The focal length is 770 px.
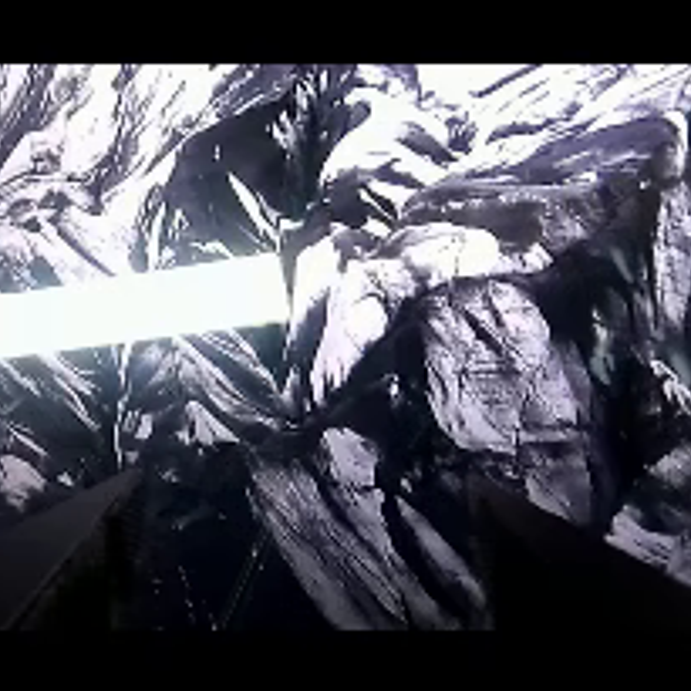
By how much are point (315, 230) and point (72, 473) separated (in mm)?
181

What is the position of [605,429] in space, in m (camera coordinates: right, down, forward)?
(0.116, 0.038, 0.355)

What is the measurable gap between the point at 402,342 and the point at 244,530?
13.0 cm

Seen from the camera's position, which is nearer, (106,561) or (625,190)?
(106,561)

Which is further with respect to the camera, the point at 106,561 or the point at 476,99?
the point at 476,99

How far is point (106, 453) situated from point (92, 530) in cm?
27.0

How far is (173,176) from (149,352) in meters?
0.08

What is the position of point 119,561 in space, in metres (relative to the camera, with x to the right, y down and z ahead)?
(-0.044, 0.042, 0.145)

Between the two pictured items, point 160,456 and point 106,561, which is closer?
point 106,561

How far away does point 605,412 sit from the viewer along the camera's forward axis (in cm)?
35.3

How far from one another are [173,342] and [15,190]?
9.9 cm

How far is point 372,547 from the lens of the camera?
1.267ft

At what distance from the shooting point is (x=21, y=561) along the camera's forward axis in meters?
0.11

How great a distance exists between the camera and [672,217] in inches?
12.80

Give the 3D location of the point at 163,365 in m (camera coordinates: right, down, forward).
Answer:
(-0.088, 0.010, 0.367)

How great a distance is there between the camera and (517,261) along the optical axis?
0.34m

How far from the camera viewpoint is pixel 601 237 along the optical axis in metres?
0.33

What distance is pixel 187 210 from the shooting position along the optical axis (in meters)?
0.34

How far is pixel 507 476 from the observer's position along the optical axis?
0.37m

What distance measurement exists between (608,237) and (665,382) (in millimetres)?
69

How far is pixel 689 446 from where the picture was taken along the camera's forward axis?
13.90 inches
